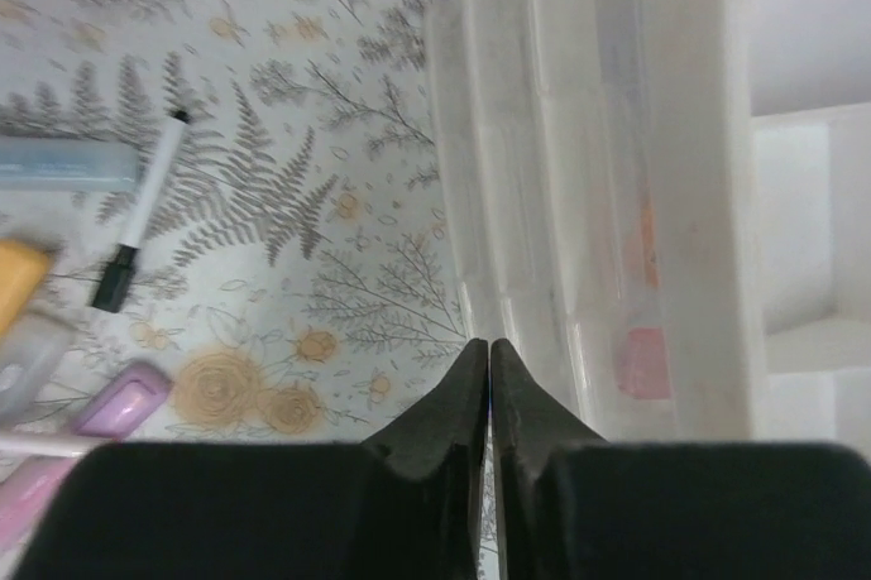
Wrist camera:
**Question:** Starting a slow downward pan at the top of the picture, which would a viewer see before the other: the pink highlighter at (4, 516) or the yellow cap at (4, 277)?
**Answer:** the yellow cap

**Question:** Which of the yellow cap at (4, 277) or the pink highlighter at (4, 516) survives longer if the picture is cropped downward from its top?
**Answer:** the pink highlighter

